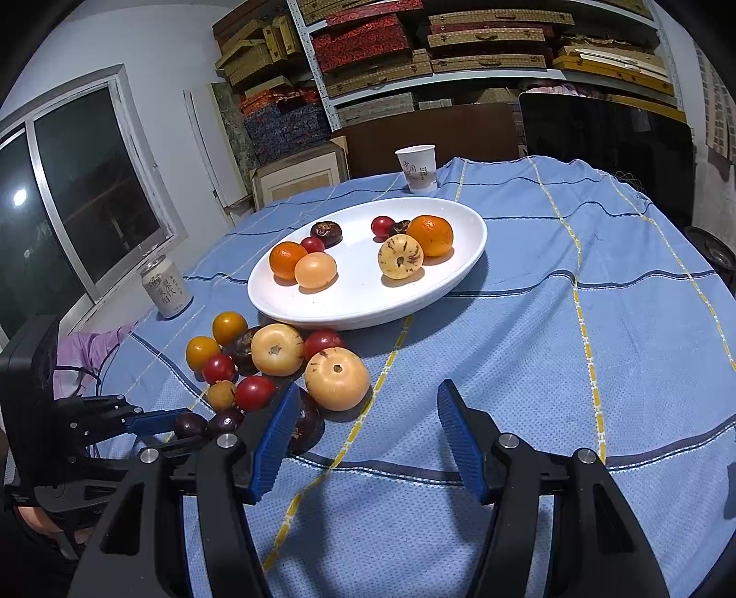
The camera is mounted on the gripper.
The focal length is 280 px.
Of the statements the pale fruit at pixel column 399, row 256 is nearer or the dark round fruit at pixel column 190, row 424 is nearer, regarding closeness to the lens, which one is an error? The pale fruit is nearer.
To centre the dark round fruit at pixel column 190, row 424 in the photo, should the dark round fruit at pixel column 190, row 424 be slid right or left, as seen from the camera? Right.
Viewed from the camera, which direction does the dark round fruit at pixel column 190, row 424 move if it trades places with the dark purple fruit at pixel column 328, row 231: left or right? Right.
